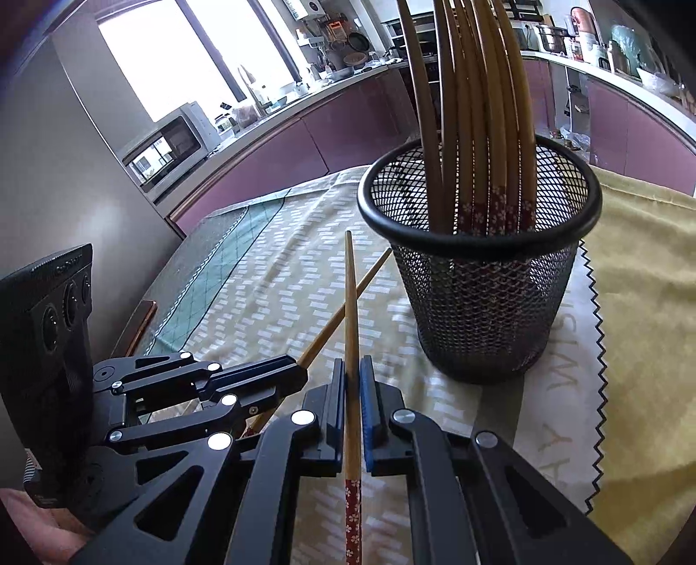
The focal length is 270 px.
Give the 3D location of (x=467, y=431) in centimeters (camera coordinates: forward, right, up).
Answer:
(10.9, 5.7, -6.3)

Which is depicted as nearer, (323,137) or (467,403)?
(467,403)

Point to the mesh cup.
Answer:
(478, 304)

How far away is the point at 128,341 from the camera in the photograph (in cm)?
30.0

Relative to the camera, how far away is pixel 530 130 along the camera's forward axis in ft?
0.24

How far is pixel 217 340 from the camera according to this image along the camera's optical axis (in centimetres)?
22.5

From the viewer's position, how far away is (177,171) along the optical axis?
2.356 feet

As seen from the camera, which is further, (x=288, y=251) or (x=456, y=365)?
(x=288, y=251)

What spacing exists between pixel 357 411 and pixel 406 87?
7.836 ft

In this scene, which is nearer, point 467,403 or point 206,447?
point 206,447

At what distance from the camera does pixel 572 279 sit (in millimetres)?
128

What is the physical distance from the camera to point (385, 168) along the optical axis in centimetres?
10.2

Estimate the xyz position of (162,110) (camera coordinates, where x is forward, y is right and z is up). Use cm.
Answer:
(88.6, -101.0, 103.0)

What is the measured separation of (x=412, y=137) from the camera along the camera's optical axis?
6.557 feet

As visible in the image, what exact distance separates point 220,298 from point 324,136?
44.79 inches

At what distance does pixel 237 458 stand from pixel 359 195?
0.309ft

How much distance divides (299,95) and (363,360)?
2.10 metres

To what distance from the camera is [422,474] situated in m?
0.06
